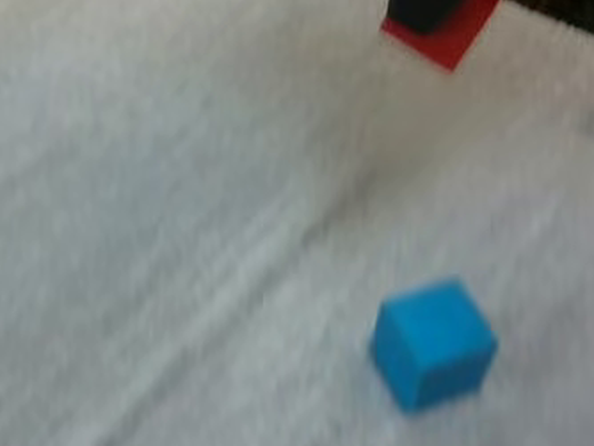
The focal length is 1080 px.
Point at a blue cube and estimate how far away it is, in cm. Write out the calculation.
Position in the image: (434, 345)
Opposite edges: (375, 365), (487, 324)
Apparent size = √((487 - 375)² + (365 - 324)²) = 119 px
Real size ≈ 5.5 cm
Depth = focal length · real size / apparent size = 1080 · 5.5 / 119 = 49.9 cm
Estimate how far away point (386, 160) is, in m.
0.59
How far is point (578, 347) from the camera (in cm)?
52.6
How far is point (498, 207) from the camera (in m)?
0.58
